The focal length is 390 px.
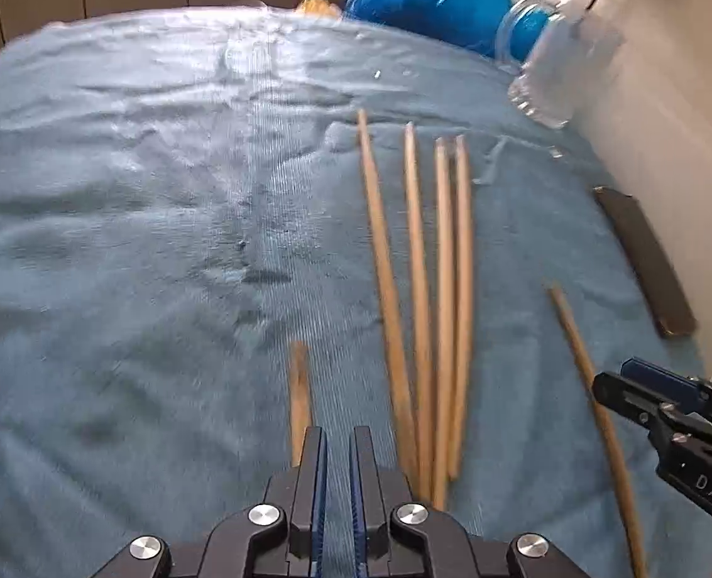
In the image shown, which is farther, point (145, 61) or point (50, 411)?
point (145, 61)

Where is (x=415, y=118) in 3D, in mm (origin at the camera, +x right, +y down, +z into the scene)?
(47, -134, 280)

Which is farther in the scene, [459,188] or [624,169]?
[624,169]

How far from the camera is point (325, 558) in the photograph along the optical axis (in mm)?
114

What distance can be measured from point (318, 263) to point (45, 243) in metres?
0.140

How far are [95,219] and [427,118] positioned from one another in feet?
0.807

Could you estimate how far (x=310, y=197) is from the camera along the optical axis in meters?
0.203

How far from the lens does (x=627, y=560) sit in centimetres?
13.9

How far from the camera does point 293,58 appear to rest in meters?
0.288

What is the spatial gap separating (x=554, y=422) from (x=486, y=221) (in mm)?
130

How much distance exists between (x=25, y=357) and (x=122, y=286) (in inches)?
2.19

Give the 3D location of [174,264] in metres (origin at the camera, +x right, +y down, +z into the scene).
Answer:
(-0.081, -0.013, 0.160)

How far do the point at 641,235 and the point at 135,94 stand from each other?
17.82 inches

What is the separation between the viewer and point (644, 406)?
0.463 ft

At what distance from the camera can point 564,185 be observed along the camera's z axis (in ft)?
1.004

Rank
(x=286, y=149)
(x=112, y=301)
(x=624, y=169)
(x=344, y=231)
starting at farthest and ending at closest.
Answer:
(x=624, y=169) > (x=286, y=149) > (x=344, y=231) > (x=112, y=301)

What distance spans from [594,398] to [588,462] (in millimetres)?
40

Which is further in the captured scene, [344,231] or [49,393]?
[344,231]

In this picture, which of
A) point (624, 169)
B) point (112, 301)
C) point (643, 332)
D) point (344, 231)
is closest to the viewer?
point (112, 301)

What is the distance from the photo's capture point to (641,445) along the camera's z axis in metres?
0.184

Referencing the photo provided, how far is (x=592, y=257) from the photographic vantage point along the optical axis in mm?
262

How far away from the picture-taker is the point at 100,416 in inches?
4.61

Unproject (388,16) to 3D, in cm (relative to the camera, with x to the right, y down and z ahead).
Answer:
(6.3, -48.7, 55.9)
